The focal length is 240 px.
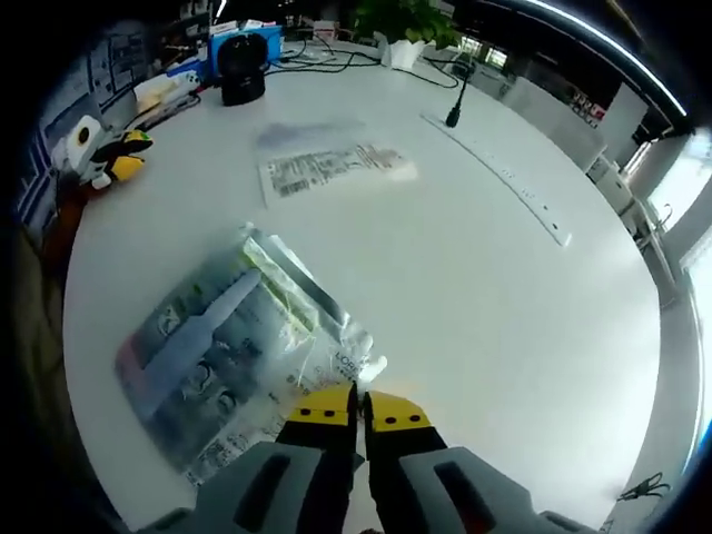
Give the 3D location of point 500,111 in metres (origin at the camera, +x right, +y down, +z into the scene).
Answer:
(0.391, -0.484, 0.498)

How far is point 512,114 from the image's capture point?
1.768 feet

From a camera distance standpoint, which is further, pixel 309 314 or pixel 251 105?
pixel 251 105

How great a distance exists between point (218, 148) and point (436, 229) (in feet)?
0.86

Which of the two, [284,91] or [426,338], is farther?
[284,91]

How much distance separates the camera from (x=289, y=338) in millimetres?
122

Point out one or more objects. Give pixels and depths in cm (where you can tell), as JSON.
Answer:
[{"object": "desk microphone", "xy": [456, 106], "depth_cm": 28.3}, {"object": "blue box", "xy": [228, 39]}, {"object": "long strip", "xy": [501, 167], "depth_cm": 28.2}, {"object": "white table", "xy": [501, 323], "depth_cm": 15.7}]

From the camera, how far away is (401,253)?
172 mm

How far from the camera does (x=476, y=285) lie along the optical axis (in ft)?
0.56

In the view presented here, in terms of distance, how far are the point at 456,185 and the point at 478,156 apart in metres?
0.11

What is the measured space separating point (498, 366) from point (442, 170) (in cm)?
20.8

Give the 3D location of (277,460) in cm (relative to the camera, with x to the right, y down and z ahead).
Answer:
(-2.6, 5.3, 4.8)

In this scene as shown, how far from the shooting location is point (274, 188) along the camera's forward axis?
0.609 feet

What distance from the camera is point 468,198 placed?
8.77 inches

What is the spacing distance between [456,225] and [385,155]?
0.362 ft

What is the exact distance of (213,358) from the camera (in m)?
0.10

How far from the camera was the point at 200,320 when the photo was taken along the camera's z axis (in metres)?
0.11
